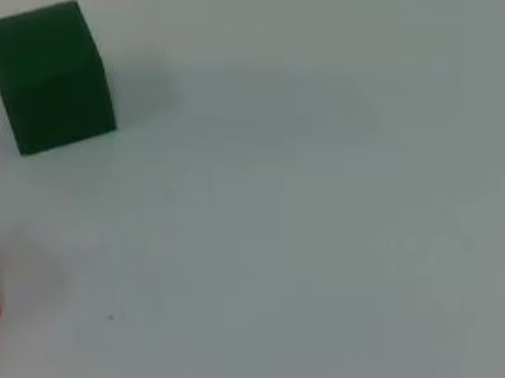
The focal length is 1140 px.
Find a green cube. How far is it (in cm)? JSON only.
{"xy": [43, 57], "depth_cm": 54.5}
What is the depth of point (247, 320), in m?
0.508
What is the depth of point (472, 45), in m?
0.619
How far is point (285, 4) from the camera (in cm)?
64.2
